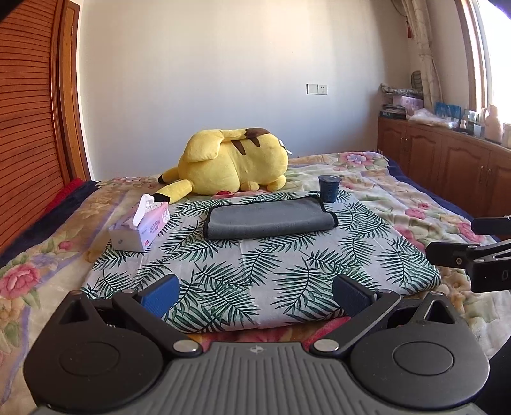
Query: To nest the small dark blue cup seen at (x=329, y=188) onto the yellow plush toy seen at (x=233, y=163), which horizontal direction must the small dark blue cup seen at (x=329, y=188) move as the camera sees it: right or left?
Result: Left
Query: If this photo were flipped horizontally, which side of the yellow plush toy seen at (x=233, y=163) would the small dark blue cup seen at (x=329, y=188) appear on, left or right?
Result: Left
